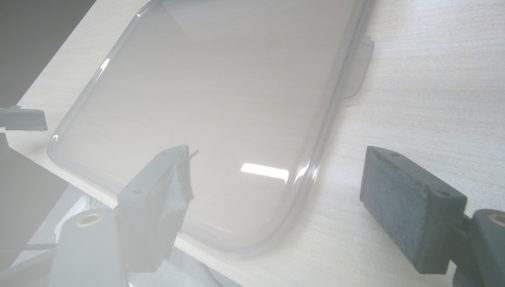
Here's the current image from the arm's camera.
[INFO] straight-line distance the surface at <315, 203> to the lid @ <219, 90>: 11.7 cm
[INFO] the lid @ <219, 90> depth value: 20.2 cm
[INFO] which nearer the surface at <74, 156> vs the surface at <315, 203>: the surface at <315, 203>
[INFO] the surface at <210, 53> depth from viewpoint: 23.2 cm
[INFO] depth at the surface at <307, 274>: 11.6 cm
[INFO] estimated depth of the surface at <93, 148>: 25.2 cm
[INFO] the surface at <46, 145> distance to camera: 31.0 cm
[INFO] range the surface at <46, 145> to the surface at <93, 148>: 11.1 cm
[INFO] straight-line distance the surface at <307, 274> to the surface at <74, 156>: 25.9 cm
